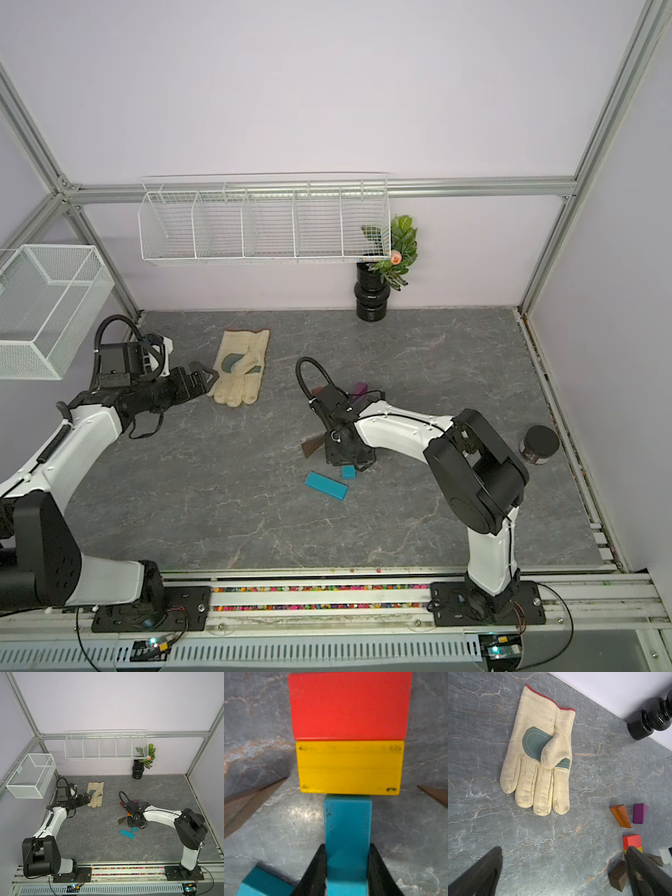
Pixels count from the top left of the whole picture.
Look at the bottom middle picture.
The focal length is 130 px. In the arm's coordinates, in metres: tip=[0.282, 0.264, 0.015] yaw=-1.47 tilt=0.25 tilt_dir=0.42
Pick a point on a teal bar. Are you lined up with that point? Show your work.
Teal bar: at (347, 819)
Going straight down, the gripper lands at: (345, 853)
Gap right in the image ≈ 0.002 m
Gap up in the image ≈ 0.033 m
Image right, in the arm's axes = (cos(yaw), sin(yaw)) = (cos(-1.47), sin(-1.47)) = (0.101, -0.995)
Image up, in the arm's axes = (-sin(yaw), cos(yaw)) = (0.995, 0.101)
Move = gap right × image right + gap up × image up = 0.002 × (0.101, -0.995) + 0.033 × (0.995, 0.101) = (0.033, 0.001) m
New position = tip + move = (0.282, 0.264) + (0.033, 0.001) = (0.315, 0.265) m
Length of the move = √(0.033² + 0.001²) = 0.033 m
Lined up (within 0.02 m)? 0.033 ≥ 0.02, so no
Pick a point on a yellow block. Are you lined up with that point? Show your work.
Yellow block: at (349, 767)
Going straight down, the gripper lands at: (345, 853)
Gap right in the image ≈ 0.003 m
Gap up in the image ≈ 0.062 m
Image right, in the arm's axes = (cos(yaw), sin(yaw)) = (cos(-1.47), sin(-1.47)) = (0.101, -0.995)
Image up, in the arm's axes = (-sin(yaw), cos(yaw)) = (0.995, 0.101)
Move = gap right × image right + gap up × image up = 0.003 × (0.101, -0.995) + 0.062 × (0.995, 0.101) = (0.062, 0.003) m
New position = tip + move = (0.282, 0.264) + (0.062, 0.003) = (0.344, 0.267) m
Length of the move = √(0.062² + 0.003²) = 0.062 m
Lined up (within 0.02 m)? 0.062 ≥ 0.02, so no
